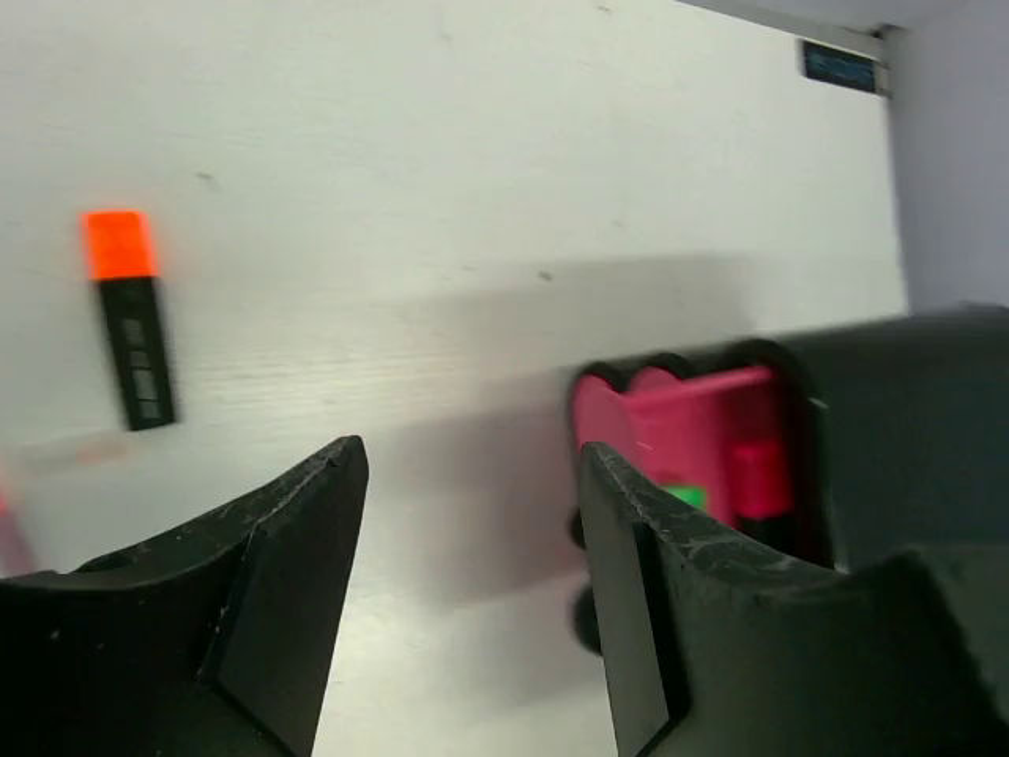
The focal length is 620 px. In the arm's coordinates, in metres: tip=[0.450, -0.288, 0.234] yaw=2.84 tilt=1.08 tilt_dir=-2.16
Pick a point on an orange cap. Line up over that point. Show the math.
Orange cap: at (120, 253)
Spot straight below the gripper: (306, 456)
Gap right in the picture ~ -0.093 m
Gap up in the picture ~ 0.095 m
Picture right, in the arm's axes = (cos(yaw), sin(yaw)) = (cos(2.84), sin(2.84)) = (-0.955, 0.297)
Picture up, in the arm's axes = (-sin(yaw), cos(yaw)) = (-0.297, -0.955)
Move = gap right * picture right + gap up * picture up = -0.093 * (-0.955, 0.297) + 0.095 * (-0.297, -0.955) = (0.061, -0.118) m
Target = tip + move = (0.450, -0.288) + (0.061, -0.118) = (0.511, -0.406) m
Length of the move = sqrt(0.061**2 + (-0.118)**2) = 0.133 m
Already lined up (within 0.02 m)? 0.133 >= 0.02, so no
